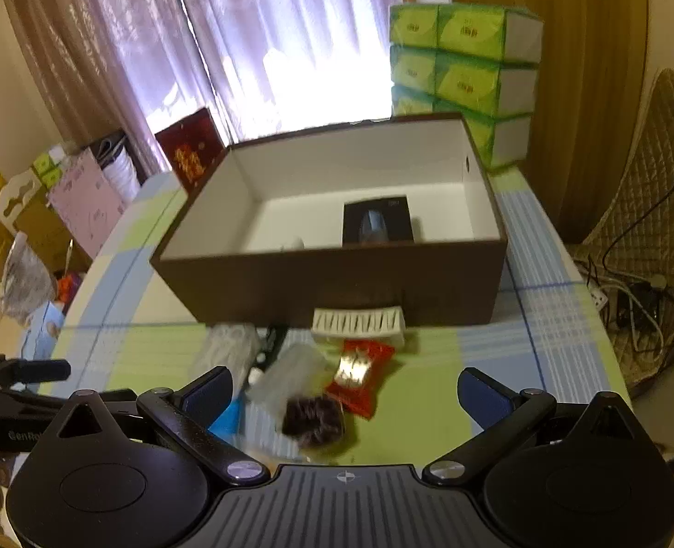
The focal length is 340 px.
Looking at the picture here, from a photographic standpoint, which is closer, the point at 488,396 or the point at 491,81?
the point at 488,396

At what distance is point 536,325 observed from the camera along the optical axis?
12.08 inches

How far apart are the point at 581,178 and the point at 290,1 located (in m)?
1.233

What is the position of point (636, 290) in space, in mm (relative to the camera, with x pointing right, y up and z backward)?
(680, -30, -564)

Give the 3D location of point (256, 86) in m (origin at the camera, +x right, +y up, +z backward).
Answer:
(-0.357, 0.830, -1.339)

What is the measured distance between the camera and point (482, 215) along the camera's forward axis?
0.326 m

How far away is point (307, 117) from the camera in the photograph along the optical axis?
4.761ft

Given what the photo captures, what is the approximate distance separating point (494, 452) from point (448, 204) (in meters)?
0.430

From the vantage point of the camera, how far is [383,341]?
305 mm

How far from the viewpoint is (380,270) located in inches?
11.02

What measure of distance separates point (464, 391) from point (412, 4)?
59.6 centimetres

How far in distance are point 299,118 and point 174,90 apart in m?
0.620

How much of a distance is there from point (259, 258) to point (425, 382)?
0.612 feet

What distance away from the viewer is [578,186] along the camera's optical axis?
0.730 m

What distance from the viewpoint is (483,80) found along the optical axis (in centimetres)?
39.6

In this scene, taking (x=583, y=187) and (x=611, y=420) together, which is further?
(x=583, y=187)

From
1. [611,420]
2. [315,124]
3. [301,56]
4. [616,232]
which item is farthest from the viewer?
[315,124]

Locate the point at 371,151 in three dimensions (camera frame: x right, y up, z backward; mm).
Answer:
(48, 171, -458)

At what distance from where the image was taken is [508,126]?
1.404 feet

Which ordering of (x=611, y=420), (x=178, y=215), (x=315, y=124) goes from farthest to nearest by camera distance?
1. (x=315, y=124)
2. (x=178, y=215)
3. (x=611, y=420)

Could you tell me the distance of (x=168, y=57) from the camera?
1.178 meters

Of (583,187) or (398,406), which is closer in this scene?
(398,406)

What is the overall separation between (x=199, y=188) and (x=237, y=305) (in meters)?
0.177
